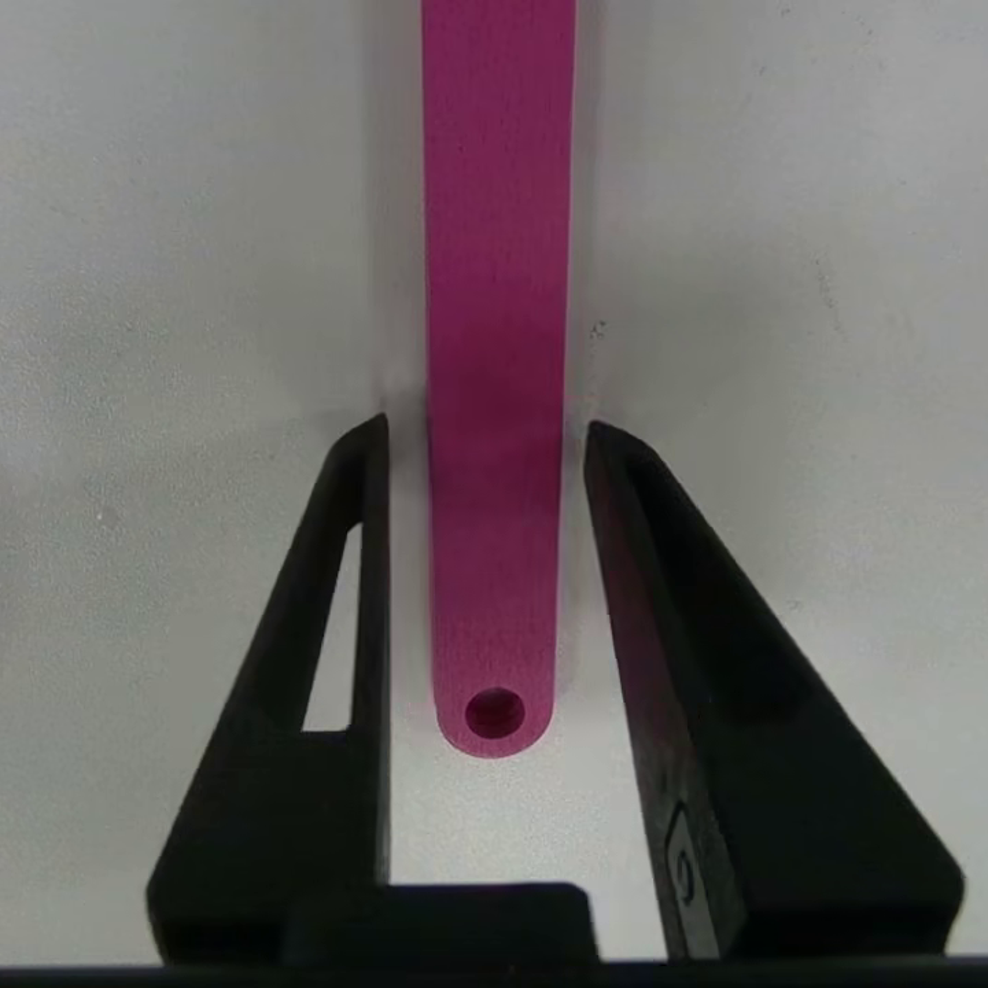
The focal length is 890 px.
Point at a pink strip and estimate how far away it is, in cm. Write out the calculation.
Location: (497, 43)
Edges: (428, 378), (563, 378)
Apparent span = 563 - 428 = 135 px
Actual span ≈ 1.7 cm
Depth = focal length · actual span / apparent span = 890 · 1.7 / 135 = 11.2 cm
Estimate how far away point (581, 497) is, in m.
0.131
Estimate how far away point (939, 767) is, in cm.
15.1
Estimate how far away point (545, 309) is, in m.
0.113
